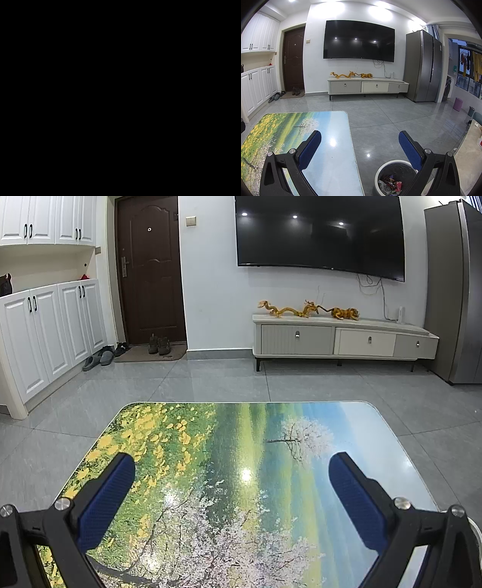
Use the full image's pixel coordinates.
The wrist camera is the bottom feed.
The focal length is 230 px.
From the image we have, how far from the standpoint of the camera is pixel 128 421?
45.8cm

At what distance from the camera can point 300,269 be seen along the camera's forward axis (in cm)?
172.2

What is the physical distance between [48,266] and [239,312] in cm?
198.6

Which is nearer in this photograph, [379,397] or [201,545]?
[201,545]

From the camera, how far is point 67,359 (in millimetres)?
1764

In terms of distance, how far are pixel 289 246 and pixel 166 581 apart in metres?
2.011

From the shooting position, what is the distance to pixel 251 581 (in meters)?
0.190

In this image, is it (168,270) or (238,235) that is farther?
(168,270)

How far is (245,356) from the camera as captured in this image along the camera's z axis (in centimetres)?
211.1

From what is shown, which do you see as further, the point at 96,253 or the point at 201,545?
the point at 96,253

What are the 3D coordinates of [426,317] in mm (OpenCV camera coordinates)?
(1962, -759, 1795)

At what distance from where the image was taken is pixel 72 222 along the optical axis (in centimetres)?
140.5

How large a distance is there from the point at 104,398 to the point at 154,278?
158.7 cm

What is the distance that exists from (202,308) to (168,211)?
139.1 centimetres

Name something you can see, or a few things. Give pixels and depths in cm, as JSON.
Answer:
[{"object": "glossy table", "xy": [247, 475], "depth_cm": 33.4}]

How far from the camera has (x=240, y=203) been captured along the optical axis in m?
1.416

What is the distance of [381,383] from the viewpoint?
163.0 centimetres

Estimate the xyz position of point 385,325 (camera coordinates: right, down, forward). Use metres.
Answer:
(1.282, -0.576, 1.716)
